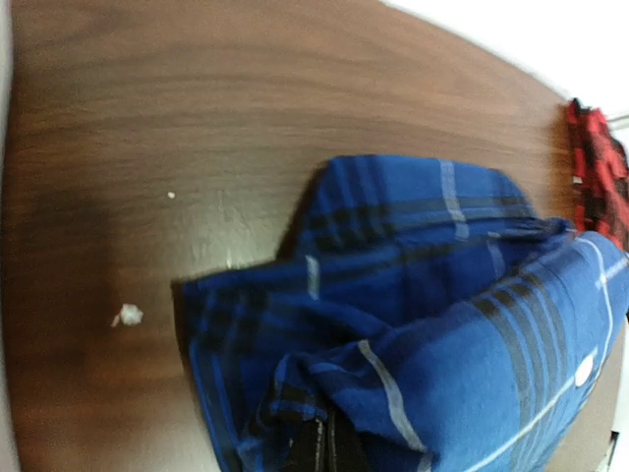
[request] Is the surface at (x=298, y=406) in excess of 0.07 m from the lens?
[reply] yes
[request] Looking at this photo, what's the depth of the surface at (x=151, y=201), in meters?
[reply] 0.113 m
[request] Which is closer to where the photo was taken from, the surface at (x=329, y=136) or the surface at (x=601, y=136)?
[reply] the surface at (x=329, y=136)
